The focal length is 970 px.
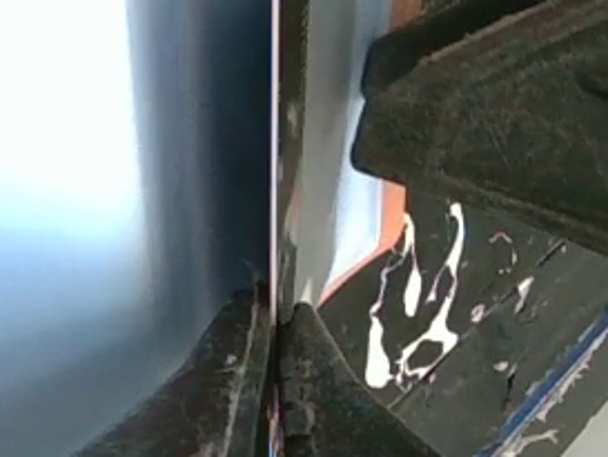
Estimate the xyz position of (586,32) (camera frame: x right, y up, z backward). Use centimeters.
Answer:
(3.9, 2.7, -13.4)

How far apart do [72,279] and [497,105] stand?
0.225 ft

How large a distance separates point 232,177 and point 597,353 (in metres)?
0.259

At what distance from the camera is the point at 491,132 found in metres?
0.142

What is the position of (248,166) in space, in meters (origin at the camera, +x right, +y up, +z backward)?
(-0.010, 0.011, -0.167)

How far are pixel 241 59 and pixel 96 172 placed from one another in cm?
3.1

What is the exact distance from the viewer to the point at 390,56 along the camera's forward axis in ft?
0.579

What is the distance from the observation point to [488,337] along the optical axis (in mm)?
296

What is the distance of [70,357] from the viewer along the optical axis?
0.153 m

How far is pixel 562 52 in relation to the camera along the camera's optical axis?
13.6 cm

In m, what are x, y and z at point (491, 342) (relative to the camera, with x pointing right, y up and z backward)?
(0.057, -0.035, -0.299)

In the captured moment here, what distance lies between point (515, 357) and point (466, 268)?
7.2 cm

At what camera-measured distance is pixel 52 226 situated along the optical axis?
140mm

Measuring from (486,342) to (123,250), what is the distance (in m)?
0.168

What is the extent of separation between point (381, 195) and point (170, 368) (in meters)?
0.060

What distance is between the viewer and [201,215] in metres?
0.162

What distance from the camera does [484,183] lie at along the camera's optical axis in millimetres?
144

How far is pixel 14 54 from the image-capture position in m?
0.126
